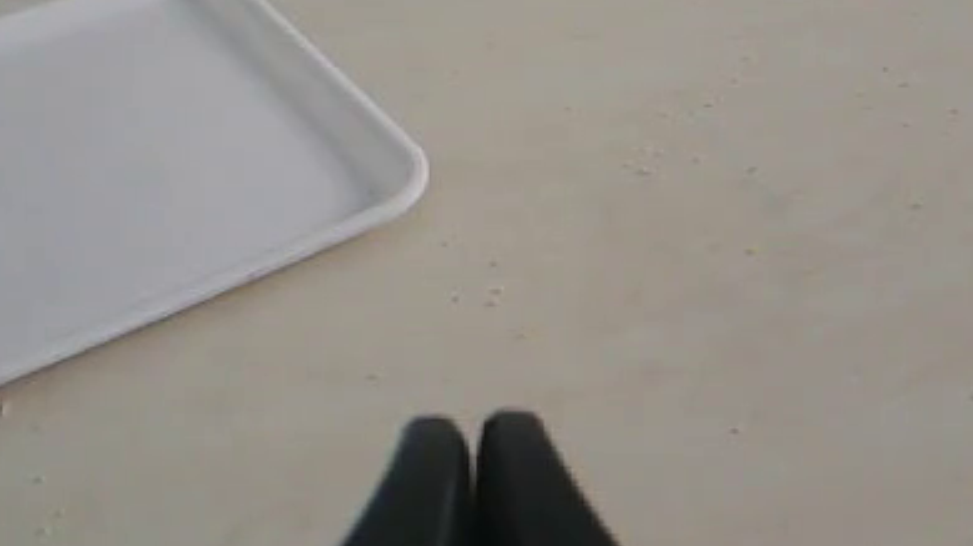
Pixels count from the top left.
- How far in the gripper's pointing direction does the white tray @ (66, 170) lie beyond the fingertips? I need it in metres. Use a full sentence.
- Measured along the approach axis, the fingertips are short of the white tray @ (66, 170) by 0.372 metres.
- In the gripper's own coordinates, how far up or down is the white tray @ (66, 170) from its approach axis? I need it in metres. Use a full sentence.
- The gripper's vertical error to the white tray @ (66, 170), expressed in its own frame, is 0.103 metres down.
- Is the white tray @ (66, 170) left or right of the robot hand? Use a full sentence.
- Relative to the gripper, the white tray @ (66, 170) is on the left.
